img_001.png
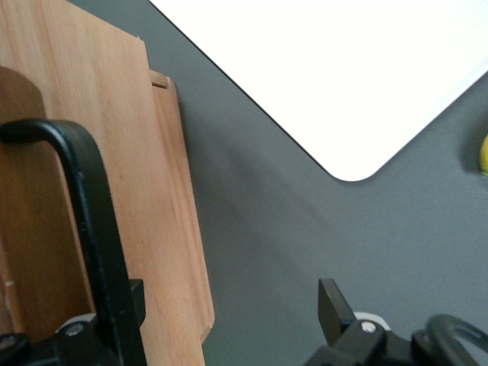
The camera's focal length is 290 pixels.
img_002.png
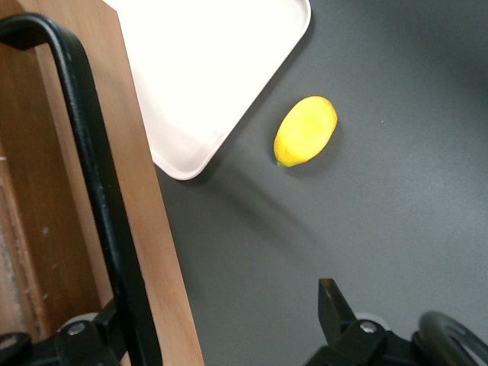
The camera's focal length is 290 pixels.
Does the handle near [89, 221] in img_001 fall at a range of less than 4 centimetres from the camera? no
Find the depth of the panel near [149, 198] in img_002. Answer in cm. 18.9 centimetres
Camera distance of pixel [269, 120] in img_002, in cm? 36.1 centimetres
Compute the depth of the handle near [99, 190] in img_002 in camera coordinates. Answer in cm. 10.8 centimetres
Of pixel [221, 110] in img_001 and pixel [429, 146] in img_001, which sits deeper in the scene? pixel [221, 110] in img_001
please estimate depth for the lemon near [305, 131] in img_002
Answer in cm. 31.5 centimetres
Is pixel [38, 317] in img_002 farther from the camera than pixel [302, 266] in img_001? no
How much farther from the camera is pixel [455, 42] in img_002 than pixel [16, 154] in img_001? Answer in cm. 19.1 centimetres
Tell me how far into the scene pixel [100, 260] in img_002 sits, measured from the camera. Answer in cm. 14.3 centimetres
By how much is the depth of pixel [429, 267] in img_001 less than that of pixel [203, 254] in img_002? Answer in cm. 6.9 centimetres
